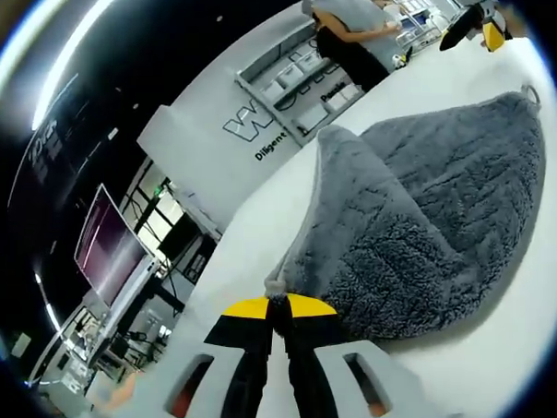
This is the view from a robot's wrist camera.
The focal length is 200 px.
Input: the spot at (112, 262) further from lens than the grey fluffy towel at (439, 220)
Output: yes
Input: Give the depth of the spot at (176, 125) relative to the camera. Report lengths in cm.
Output: 236.6 cm
Input: If I'm looking through this camera, how far away is the spot at (346, 334) in cm?
Output: 6.5 cm
Input: From this vantage point, how far off is the spot at (169, 203) in cm?
Output: 333.4 cm
Input: What's the z-distance of the spot at (231, 245) from the camera in cm?
Output: 55.3 cm
Input: camera to the spot at (368, 212) distance pls
Report lengths in cm.
Output: 12.5 cm
